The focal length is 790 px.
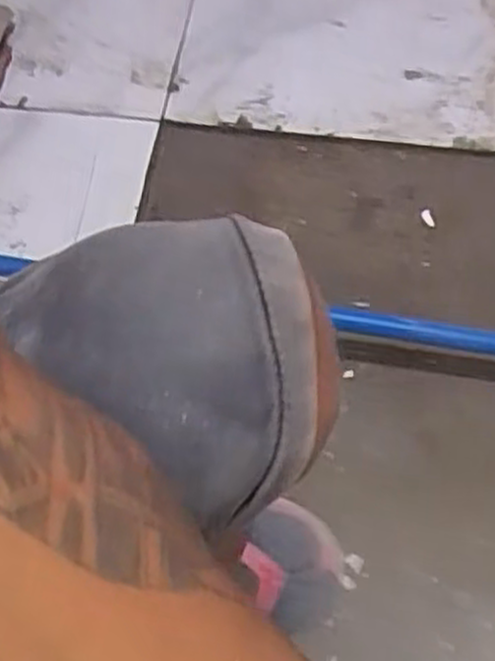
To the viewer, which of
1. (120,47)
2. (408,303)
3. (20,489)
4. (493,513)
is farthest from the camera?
(120,47)

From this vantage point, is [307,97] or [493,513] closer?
[493,513]

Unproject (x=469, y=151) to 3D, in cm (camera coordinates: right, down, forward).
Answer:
(24.0, -19.3, 81.7)

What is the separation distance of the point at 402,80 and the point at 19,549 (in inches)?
30.33

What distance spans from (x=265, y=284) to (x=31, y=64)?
0.741 meters

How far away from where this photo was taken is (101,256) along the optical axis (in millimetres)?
265

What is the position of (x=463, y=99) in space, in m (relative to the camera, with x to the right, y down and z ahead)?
(0.239, -0.255, 0.833)

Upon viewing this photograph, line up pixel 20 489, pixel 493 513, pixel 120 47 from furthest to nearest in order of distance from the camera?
pixel 120 47 → pixel 493 513 → pixel 20 489

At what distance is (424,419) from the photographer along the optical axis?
716mm

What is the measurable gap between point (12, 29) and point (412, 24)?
0.472m

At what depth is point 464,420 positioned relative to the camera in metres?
0.712

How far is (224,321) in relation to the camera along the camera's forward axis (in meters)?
0.252

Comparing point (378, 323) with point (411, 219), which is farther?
point (411, 219)

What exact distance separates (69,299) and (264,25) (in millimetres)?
732

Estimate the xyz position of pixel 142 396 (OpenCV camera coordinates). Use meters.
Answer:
(-0.031, 0.019, 0.240)

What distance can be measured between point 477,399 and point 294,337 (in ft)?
1.665

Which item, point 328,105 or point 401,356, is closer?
point 401,356

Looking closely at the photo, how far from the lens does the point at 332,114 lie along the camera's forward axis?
0.831 meters

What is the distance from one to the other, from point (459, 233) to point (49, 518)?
663mm

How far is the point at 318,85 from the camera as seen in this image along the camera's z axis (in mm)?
842

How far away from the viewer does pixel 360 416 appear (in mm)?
720

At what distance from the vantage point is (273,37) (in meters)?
0.885

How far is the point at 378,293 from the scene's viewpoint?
0.780 metres
